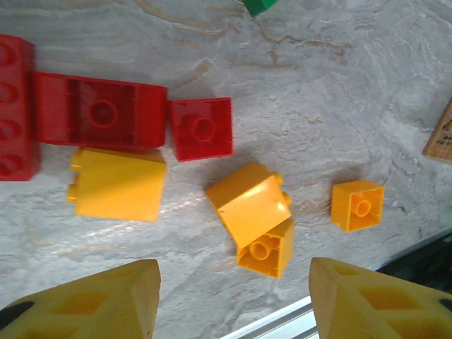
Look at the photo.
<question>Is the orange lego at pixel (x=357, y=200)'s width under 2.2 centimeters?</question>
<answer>No.</answer>
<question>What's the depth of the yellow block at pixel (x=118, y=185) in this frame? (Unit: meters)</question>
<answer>Somewhere near 0.132 meters.</answer>
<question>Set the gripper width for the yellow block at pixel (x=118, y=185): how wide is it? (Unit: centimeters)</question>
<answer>4.0 centimeters, roughly.</answer>
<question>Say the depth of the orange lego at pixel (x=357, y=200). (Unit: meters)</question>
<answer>It's 0.204 meters away.</answer>
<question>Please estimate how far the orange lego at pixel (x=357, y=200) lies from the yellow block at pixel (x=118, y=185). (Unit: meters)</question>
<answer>It comes to 0.165 meters.</answer>
